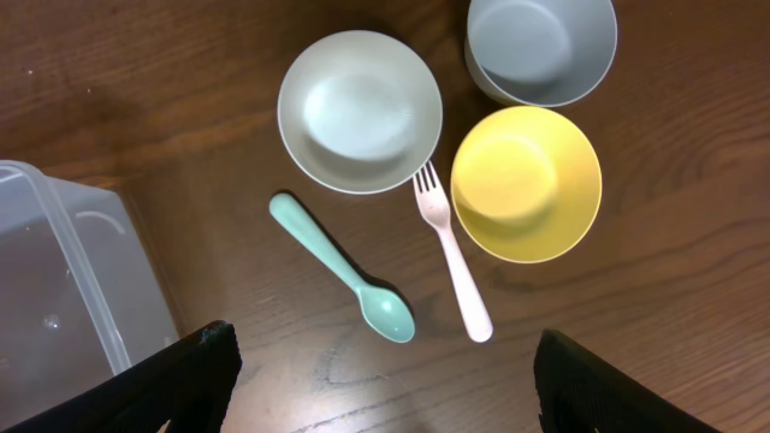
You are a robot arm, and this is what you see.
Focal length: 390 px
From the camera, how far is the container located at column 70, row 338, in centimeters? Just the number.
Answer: 30.9
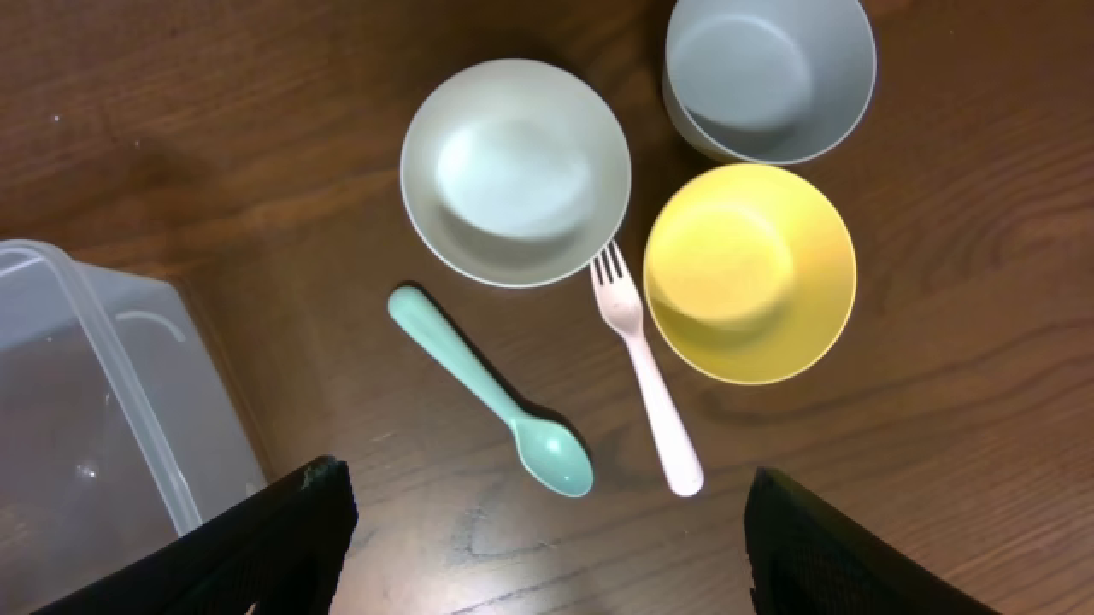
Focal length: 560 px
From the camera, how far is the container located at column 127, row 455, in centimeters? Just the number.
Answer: 31.2
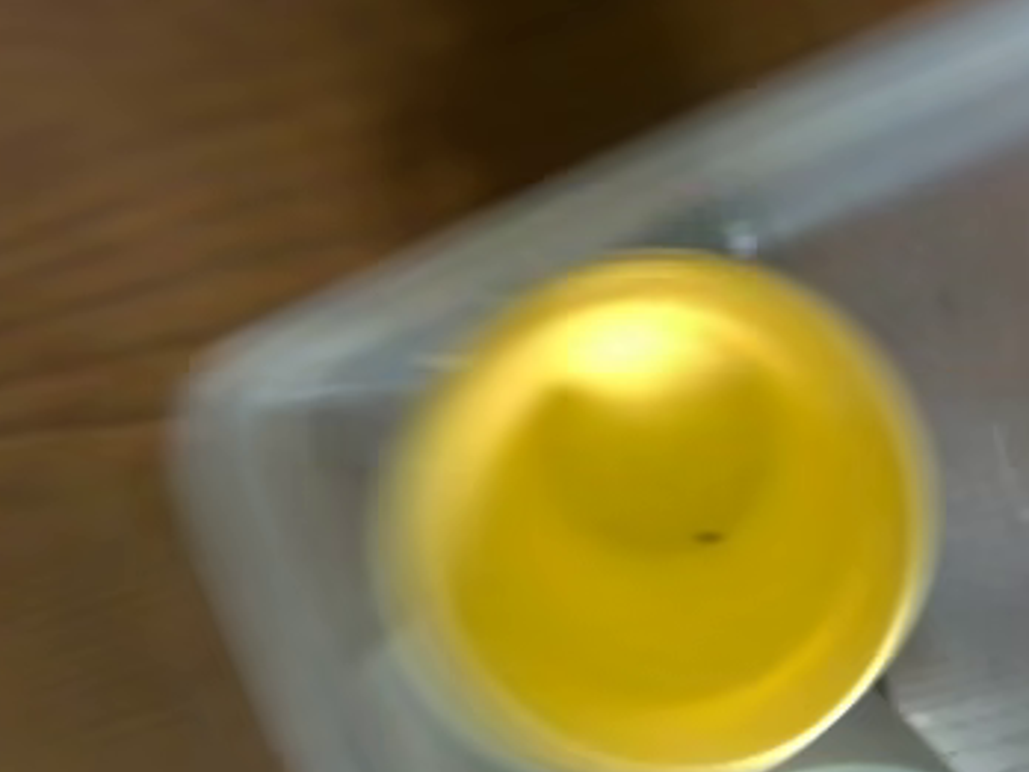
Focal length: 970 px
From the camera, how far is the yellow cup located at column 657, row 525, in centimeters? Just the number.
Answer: 15.6
